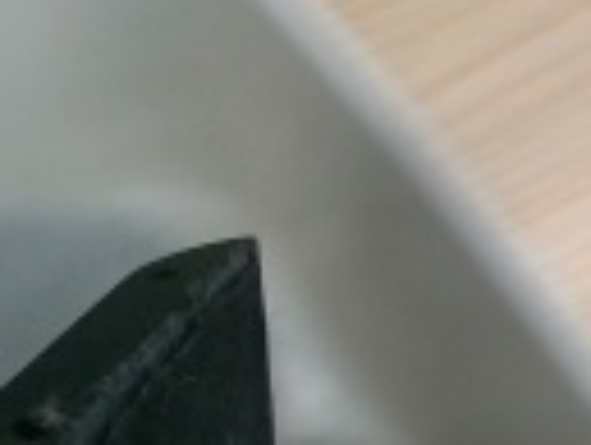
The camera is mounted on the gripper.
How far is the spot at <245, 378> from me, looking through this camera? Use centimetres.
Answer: about 9.0 centimetres
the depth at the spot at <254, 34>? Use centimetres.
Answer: about 19.2 centimetres
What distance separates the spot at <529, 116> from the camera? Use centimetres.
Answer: about 26.6 centimetres
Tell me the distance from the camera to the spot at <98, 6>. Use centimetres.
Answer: about 20.2 centimetres
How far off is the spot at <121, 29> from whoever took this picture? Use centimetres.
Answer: about 20.7 centimetres
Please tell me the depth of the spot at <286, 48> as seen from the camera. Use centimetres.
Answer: about 19.4 centimetres
